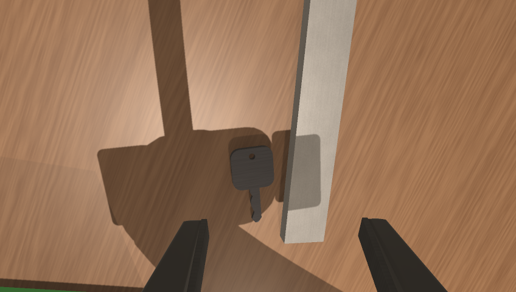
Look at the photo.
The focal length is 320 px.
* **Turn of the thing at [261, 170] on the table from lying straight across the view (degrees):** 86
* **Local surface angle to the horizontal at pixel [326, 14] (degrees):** 0
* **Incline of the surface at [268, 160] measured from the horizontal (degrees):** 0
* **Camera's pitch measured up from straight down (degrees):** 19
